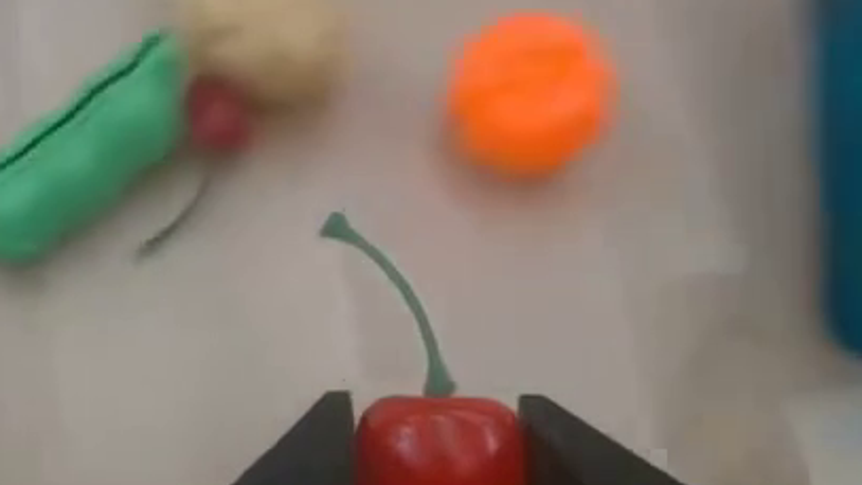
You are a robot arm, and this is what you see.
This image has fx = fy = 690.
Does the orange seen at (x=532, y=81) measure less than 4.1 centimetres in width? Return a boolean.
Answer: False
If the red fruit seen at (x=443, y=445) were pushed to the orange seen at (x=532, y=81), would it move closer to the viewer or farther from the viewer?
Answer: Farther.
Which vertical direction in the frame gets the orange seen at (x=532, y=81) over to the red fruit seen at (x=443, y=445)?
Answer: Down.
